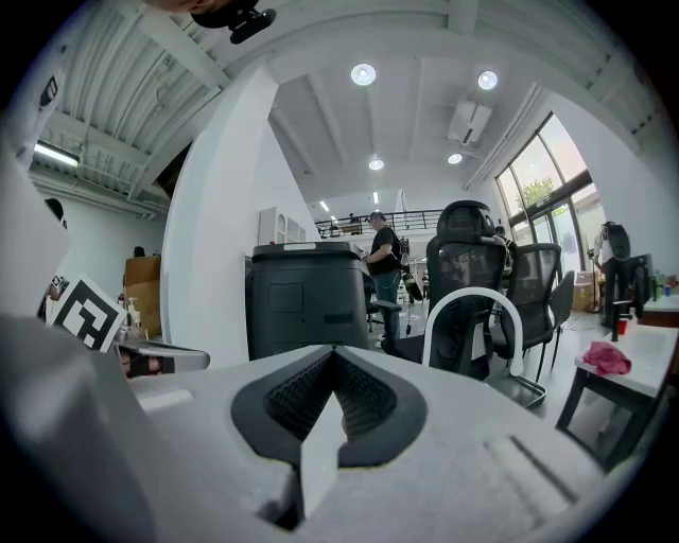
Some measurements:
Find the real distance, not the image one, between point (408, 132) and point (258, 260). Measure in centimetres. Approx. 543.9 cm.
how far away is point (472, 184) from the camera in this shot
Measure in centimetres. Approx. 404.2 cm.
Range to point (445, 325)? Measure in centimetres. Approx. 57.0 cm.
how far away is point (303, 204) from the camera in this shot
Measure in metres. Approx. 3.269 m.
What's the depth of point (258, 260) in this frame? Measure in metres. Approx. 0.679 m.
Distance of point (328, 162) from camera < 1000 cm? Yes.
